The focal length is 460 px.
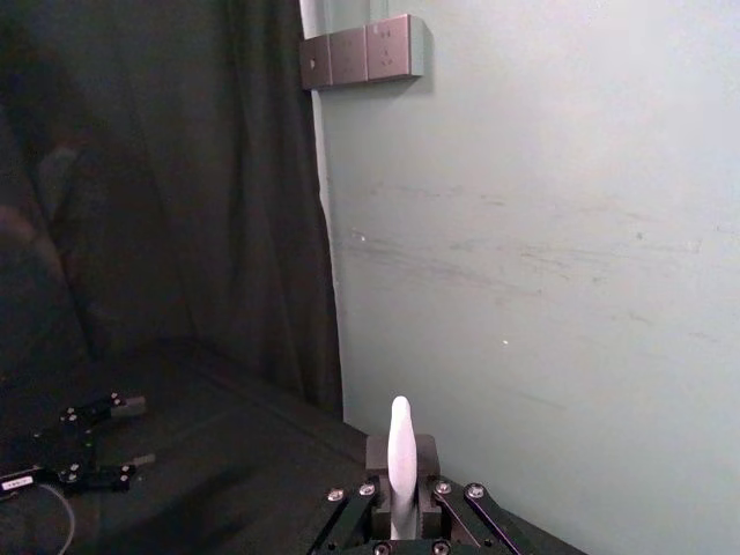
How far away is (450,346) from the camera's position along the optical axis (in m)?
0.875

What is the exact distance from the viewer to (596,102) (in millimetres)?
601

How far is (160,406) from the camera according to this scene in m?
0.715

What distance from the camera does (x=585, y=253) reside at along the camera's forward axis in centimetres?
66.4

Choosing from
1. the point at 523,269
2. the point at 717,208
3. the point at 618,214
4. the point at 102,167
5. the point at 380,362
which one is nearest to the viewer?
the point at 717,208

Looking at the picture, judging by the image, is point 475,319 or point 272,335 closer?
point 475,319

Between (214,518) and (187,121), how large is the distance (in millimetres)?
676

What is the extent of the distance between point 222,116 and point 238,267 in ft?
1.007

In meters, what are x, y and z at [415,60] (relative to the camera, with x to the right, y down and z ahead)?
(0.075, -0.353, 0.734)

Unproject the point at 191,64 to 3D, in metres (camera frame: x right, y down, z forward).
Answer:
(-0.322, -0.388, 0.818)

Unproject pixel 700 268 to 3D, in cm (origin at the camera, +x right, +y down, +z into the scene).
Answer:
(42.2, -1.2, 57.6)

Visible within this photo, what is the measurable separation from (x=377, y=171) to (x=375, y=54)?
0.207m

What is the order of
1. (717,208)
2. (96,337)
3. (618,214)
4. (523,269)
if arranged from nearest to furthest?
(717,208), (618,214), (523,269), (96,337)

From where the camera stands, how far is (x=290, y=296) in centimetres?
101.9

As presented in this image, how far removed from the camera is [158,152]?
83.4 cm

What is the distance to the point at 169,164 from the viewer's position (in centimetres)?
85.0

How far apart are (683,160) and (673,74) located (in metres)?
0.102

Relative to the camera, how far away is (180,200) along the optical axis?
2.885 ft

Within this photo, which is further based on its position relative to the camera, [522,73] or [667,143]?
[522,73]

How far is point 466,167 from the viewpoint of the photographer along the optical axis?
751mm

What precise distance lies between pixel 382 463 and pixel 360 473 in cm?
44.6

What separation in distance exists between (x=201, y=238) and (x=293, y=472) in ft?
1.775

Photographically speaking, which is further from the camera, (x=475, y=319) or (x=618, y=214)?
(x=475, y=319)
